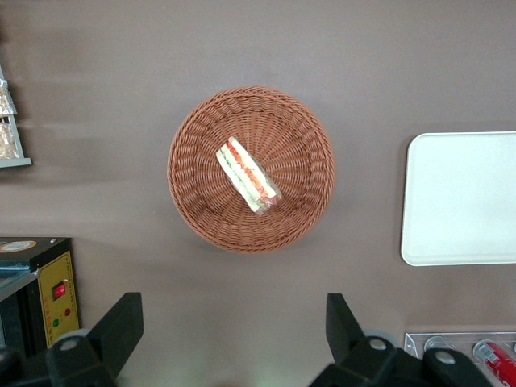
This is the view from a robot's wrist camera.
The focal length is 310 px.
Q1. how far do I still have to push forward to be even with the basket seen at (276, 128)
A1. Estimated 0.434 metres.

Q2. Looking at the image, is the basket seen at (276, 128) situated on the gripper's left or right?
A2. For the basket seen at (276, 128), it's right.

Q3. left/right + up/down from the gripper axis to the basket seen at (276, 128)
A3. It's 0.045 metres to the right and 0.109 metres up.

